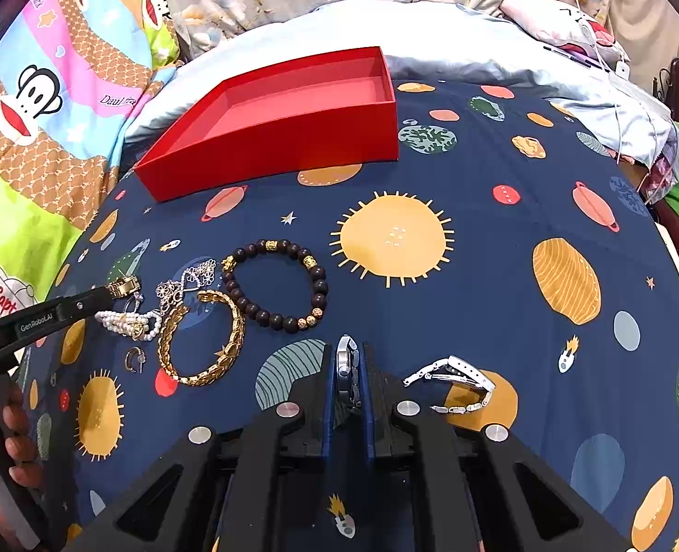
Could you tell me how far apart the silver watch seen at [453, 375] and the dark blue planet-print bedspread seen at [485, 195] really are in cm? Answer in a sentence.
As the crow flies, the silver watch seen at [453, 375] to the dark blue planet-print bedspread seen at [485, 195] is 12.3 centimeters.
Tell me the distance from the viewpoint to the red tray seen at [301, 126]. (in cm) Answer in a sentence.
Looking through the camera, the red tray seen at [301, 126] is about 18.3 centimeters away.
What distance separates the small earring seen at [134, 359] from the red tray seen at [301, 126] in cm? Reply in plain English.
Straight-line distance, the small earring seen at [134, 359] to the red tray seen at [301, 126]: 19.8 centimeters.
Could you figure out which of point [300, 446] and the small earring seen at [134, 359] is farther away? Answer in a sentence.
Of point [300, 446] and the small earring seen at [134, 359], the one farther from the camera is the small earring seen at [134, 359].
Is the dark blue planet-print bedspread seen at [485, 195] nearer than 30 centimeters to the camera or not?
yes
Tell me the distance from the viewpoint to the silver watch seen at [453, 375]. (in cm) Answer in a sentence.
Looking through the camera, the silver watch seen at [453, 375] is about 11.1 centimeters away.
distance camera point [229, 100]
(in cm) Answer in a sentence.
The scene depth at point [229, 100] is 36.3 centimeters.
